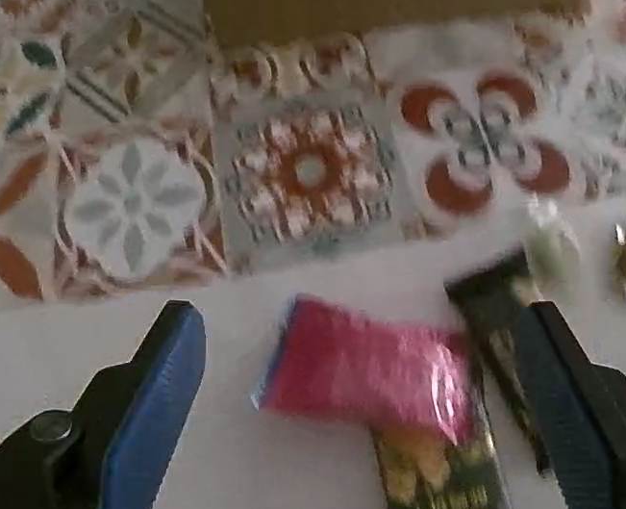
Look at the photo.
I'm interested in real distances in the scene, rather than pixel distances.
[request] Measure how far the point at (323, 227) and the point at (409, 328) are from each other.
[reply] 6.7 cm
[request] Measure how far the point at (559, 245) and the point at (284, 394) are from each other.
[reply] 13.7 cm
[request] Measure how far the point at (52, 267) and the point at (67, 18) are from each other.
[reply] 18.2 cm
